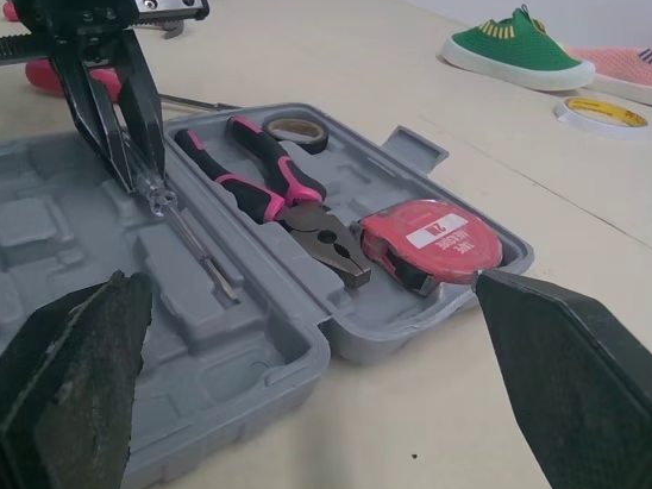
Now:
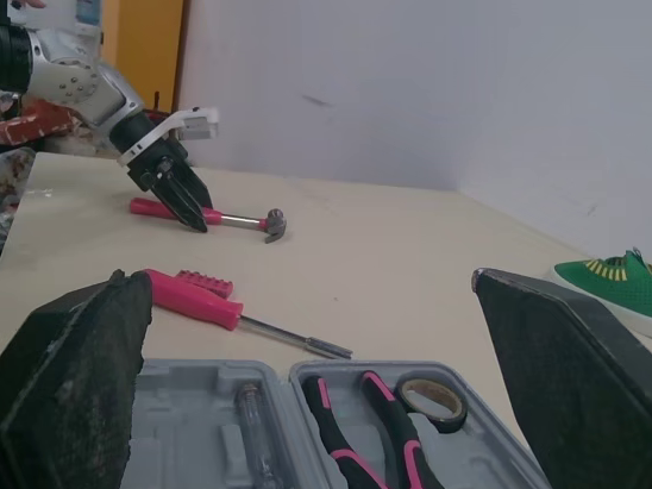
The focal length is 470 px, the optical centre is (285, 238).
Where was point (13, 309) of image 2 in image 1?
out of view
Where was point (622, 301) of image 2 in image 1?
[509, 58]
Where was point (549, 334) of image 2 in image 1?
on the gripper
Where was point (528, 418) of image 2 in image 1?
on the gripper
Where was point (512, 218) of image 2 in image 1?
[412, 4]
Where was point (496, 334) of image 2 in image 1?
on the gripper
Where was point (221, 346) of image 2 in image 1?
hidden
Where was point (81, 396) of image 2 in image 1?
on the gripper
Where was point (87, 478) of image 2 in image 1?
on the gripper
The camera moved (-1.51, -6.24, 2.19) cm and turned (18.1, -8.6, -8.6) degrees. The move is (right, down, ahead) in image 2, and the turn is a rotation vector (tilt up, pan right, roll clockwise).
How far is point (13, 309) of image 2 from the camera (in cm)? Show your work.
In image 1: out of view, so can't triangulate
Depth by eye ≈ 31.8 cm
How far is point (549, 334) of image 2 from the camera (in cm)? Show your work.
In image 1: it moves with the camera, so can't triangulate
Depth by eye ≈ 7.4 cm
